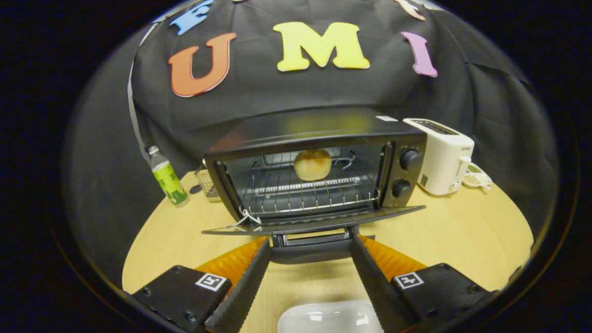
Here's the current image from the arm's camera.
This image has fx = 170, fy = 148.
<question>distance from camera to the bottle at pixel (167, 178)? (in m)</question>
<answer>Around 0.354 m.</answer>
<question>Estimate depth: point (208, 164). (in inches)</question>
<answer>Approximately 8.5 in.</answer>
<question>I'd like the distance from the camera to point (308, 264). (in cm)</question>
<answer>That's 22.2 cm.</answer>
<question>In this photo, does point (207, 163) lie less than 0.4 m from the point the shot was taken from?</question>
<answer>Yes.</answer>
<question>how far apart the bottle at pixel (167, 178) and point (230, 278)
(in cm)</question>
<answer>Close to 41.4 cm.</answer>
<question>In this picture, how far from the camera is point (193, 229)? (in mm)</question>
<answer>It's roughly 317 mm from the lens.</answer>
